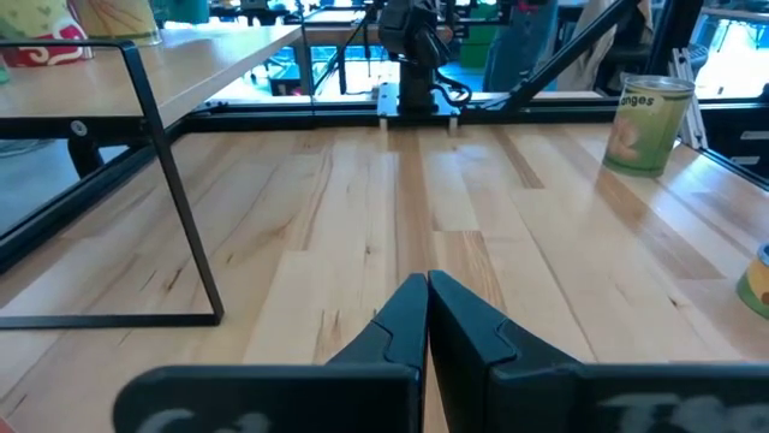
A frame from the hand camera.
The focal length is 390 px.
**lateral offset of the green-labelled can seen at (655, 100) from the gripper fingers?**
right 0.267 meters

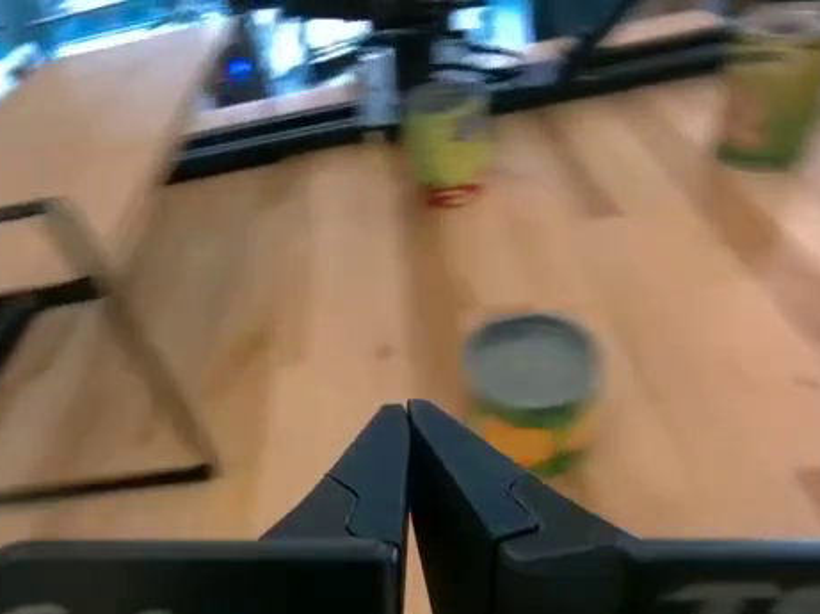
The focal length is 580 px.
**lateral offset of the can seen at (783, 59) from the gripper fingers?**
right 0.281 meters

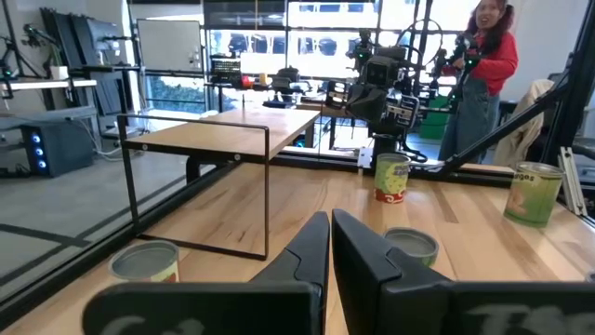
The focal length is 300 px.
**lateral offset of the can seen at (143, 263) from the gripper fingers?**
left 0.173 meters

